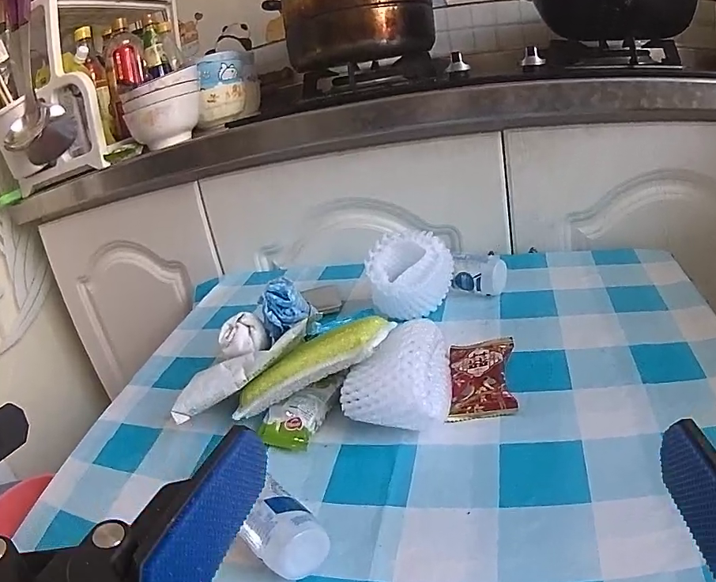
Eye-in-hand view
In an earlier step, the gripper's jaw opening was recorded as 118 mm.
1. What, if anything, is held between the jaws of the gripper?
The gripper is not holding anything between its jaws.
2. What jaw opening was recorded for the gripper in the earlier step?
118 mm
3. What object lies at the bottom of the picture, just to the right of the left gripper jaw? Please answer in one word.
Bottle
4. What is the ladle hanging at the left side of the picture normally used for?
Serving soup or other liquids
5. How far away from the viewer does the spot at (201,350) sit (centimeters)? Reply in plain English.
51.0 cm.
